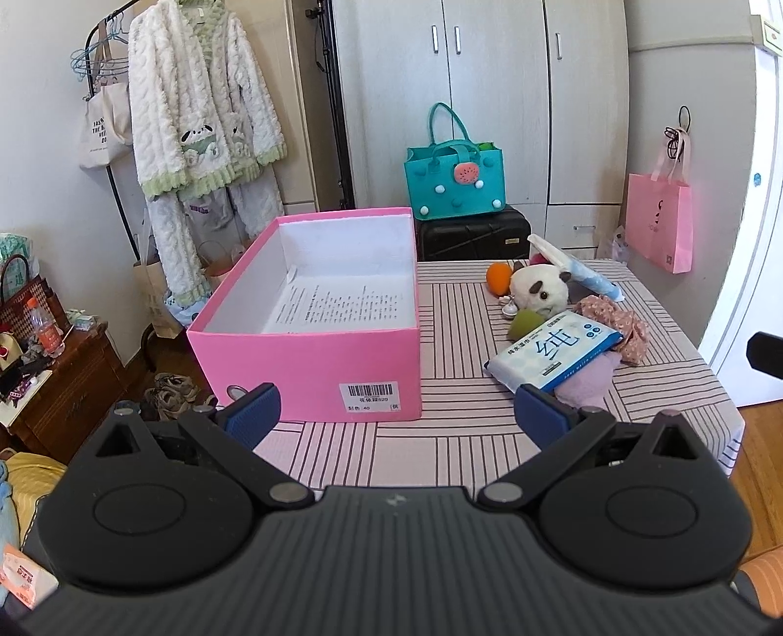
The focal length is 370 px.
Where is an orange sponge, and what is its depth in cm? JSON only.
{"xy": [498, 274], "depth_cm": 49.2}
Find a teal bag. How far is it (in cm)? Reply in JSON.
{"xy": [455, 177], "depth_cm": 100.6}
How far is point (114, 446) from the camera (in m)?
0.066
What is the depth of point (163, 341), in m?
1.483
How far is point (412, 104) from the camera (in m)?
1.065
